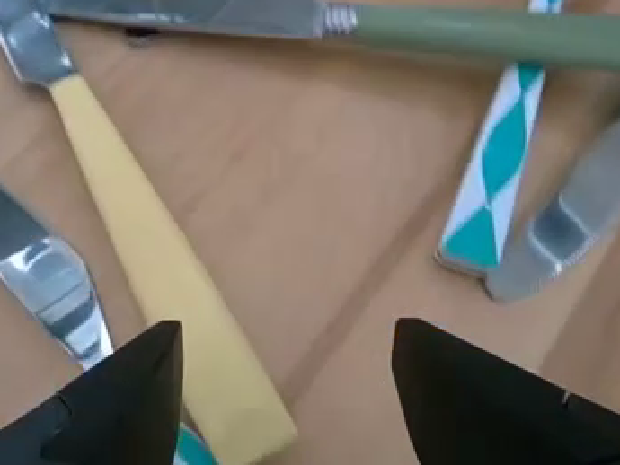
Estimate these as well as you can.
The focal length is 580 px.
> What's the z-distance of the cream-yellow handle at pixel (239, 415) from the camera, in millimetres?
128 millimetres.
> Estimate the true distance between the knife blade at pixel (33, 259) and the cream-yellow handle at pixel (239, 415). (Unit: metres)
0.063 metres.
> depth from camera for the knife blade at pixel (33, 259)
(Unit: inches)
5.6 inches.
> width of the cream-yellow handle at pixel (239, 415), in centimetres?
1.7 centimetres.
